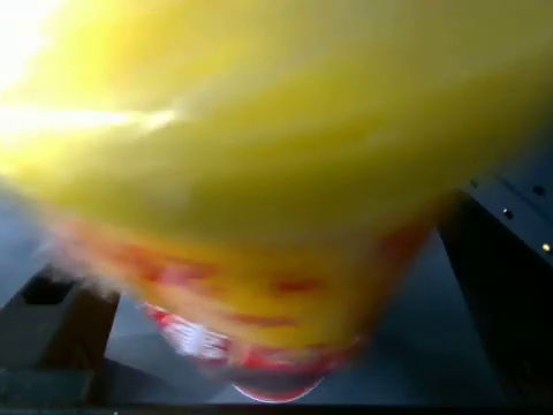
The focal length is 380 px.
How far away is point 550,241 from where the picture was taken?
212 mm

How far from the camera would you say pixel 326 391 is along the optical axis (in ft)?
0.659

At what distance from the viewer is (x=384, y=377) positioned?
0.204m

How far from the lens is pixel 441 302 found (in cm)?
22.4

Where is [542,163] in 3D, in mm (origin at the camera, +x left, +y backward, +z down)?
(-134, -199, -22)

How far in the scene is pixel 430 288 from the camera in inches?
9.01

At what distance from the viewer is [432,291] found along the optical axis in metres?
0.228

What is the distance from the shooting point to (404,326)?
0.712ft

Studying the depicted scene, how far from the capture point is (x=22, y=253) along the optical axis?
0.777 ft

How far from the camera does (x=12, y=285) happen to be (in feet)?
0.737
